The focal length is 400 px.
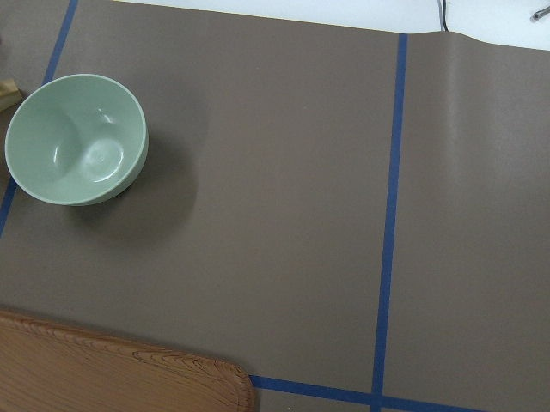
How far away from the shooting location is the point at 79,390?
360mm

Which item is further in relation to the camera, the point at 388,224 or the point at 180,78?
the point at 180,78

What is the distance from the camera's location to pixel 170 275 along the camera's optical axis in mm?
399

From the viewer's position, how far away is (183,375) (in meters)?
0.362

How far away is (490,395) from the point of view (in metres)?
0.367

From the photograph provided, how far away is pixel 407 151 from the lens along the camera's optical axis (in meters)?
0.430

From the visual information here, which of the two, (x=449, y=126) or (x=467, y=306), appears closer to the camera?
(x=467, y=306)

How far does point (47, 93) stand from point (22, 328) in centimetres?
22.9

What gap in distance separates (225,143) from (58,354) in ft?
0.858

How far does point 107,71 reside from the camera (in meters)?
0.461

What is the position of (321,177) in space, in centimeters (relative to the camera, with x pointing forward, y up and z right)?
(42.4, 3.3, 4.9)

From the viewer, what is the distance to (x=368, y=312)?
38.7 cm

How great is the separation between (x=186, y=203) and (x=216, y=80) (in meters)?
0.149

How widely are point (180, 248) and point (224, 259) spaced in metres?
0.046

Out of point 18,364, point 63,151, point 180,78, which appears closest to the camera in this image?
point 18,364

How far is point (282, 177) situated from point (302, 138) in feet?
0.164

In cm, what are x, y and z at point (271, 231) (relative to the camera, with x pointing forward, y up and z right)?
(41.0, -2.4, -0.4)

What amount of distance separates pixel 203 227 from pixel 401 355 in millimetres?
230

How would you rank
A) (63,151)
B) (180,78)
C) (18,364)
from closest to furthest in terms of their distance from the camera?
(18,364) < (63,151) < (180,78)

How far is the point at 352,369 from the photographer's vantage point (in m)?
0.374

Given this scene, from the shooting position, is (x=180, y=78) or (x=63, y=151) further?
(x=180, y=78)

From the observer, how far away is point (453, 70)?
45.2 centimetres

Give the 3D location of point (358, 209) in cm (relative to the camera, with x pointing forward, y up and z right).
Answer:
(41.4, -0.2, 8.6)
